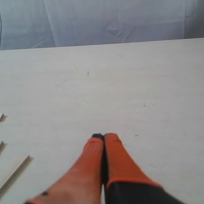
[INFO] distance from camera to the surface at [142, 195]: 0.065 m
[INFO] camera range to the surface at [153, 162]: 0.311 m
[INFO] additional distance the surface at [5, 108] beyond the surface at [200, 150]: 0.126 m
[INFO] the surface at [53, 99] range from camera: 0.458 m
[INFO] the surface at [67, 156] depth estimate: 0.334 m
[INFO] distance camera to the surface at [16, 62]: 0.616 m
